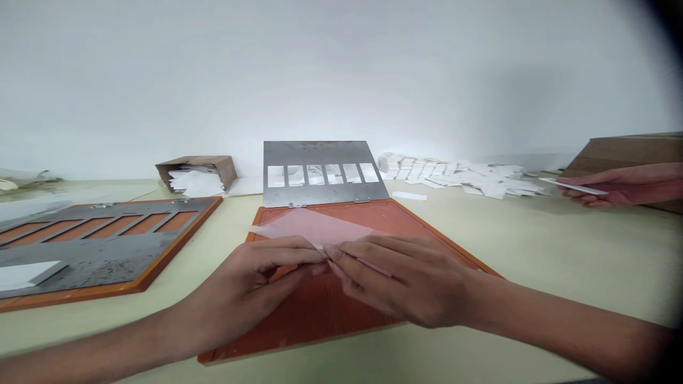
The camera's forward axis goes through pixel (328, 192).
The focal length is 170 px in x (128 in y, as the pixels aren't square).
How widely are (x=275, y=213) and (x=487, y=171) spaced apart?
709 mm

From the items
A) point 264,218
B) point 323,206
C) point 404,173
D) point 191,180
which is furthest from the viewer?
point 404,173

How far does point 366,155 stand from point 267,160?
0.261 meters

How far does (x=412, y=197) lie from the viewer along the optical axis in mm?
438

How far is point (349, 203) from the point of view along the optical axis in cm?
37.9

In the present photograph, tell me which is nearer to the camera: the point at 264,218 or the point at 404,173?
the point at 264,218

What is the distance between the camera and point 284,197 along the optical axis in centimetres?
36.5

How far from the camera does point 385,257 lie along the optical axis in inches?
4.72

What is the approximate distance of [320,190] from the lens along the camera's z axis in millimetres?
383

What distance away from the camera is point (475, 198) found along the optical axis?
0.435 m

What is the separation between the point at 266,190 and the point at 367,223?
22.8 centimetres

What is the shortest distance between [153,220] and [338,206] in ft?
1.163

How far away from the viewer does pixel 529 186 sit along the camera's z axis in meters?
0.486

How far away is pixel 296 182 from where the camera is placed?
1.649ft

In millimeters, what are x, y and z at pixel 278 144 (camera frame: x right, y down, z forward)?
(-131, -166, 442)

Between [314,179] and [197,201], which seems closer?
[197,201]

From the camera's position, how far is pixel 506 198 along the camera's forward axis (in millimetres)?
440

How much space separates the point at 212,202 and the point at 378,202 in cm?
37.4

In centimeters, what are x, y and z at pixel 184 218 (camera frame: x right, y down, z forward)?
(-27.1, 6.7, 31.6)

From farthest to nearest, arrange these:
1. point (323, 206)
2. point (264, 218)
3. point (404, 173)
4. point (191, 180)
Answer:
point (404, 173) → point (191, 180) → point (323, 206) → point (264, 218)

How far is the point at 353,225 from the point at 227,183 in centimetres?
42.3

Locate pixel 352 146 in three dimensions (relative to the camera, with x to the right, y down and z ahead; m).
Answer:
(0.069, -0.167, 0.469)
